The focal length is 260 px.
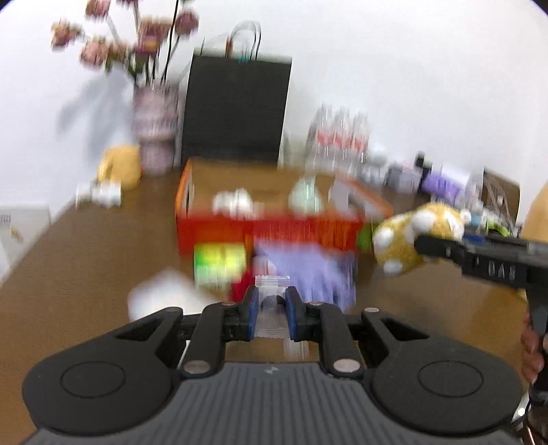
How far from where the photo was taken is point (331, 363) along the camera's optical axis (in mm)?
61

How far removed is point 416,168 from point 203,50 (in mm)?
828

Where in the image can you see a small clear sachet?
(272, 308)

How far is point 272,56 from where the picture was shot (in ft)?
2.049

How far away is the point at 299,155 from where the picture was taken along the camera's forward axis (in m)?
0.754

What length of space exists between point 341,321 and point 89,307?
27.3 centimetres

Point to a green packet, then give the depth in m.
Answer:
(219, 264), 0.300 m

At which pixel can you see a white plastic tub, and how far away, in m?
(160,298), 0.211 m

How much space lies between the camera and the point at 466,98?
756 mm

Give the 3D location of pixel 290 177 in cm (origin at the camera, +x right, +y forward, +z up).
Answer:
(4.0, 54.9, 11.4)

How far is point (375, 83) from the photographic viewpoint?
2.302ft

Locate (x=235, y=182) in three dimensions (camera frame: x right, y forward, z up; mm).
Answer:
(-77, 526, 99)

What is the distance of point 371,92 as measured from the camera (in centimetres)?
71.7

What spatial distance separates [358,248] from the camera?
0.395 m

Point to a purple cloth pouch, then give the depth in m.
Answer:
[308,270], 0.282 m

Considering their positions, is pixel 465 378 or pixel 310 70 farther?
pixel 310 70

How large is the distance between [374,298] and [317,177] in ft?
1.086

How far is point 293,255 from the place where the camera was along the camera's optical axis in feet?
1.035

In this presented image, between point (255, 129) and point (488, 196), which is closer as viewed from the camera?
point (255, 129)

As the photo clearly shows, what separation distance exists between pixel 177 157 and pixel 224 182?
0.283m

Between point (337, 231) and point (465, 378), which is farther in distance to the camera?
point (337, 231)
